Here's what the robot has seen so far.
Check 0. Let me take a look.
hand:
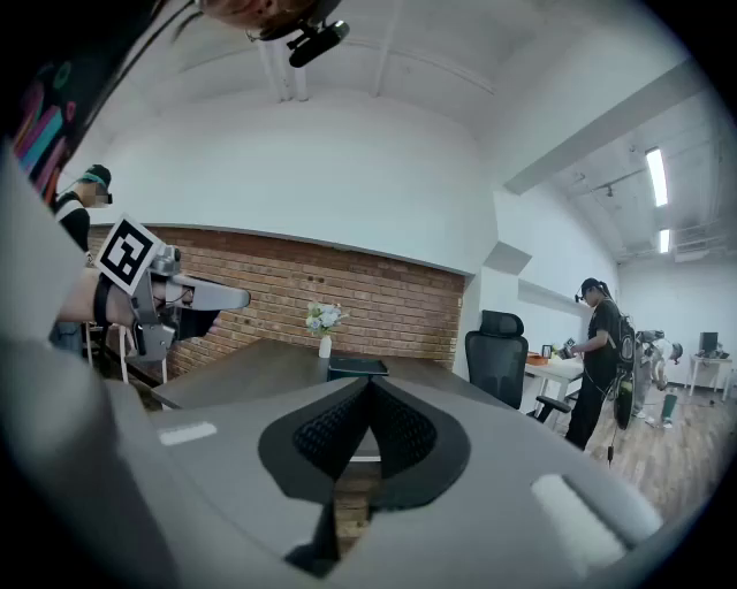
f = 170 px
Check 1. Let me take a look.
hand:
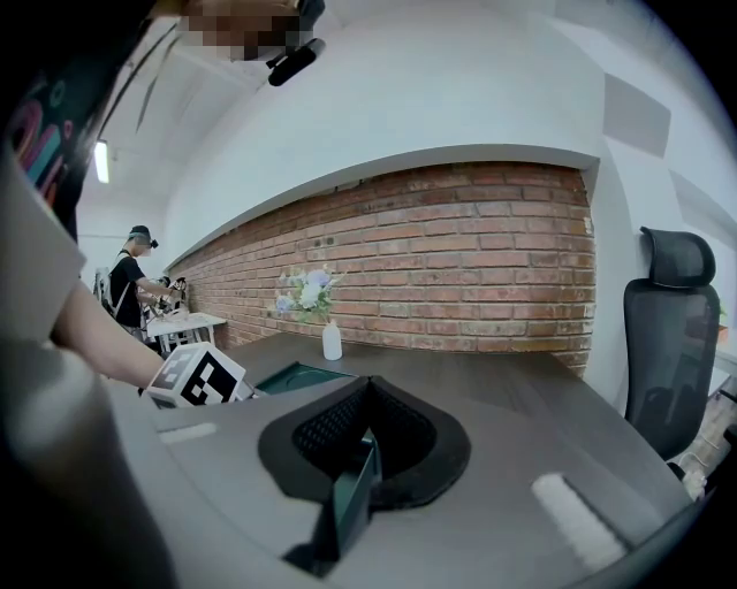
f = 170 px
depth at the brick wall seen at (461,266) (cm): 54
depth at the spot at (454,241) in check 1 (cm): 54
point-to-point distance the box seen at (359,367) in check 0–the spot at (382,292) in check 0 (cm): 58
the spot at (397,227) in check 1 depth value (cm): 61
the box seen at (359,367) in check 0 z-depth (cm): 68
